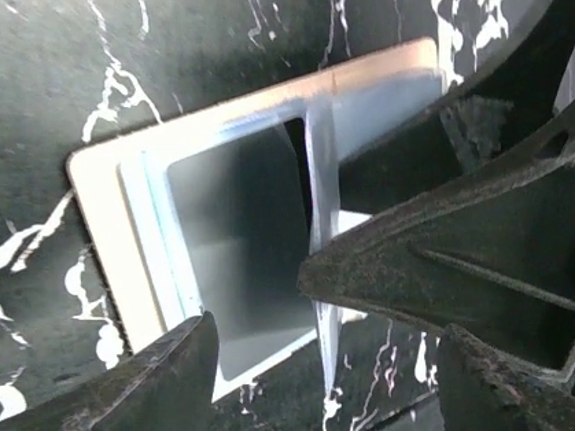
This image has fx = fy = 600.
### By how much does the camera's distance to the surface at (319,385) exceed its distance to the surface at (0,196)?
Around 96 mm.

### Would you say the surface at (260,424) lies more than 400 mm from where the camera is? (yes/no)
No.

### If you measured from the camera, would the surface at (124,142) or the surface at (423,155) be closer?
The surface at (124,142).

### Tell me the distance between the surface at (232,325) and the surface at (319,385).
Around 69 mm.

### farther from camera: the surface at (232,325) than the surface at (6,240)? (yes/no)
Yes.

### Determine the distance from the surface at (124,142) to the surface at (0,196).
Around 37 mm.

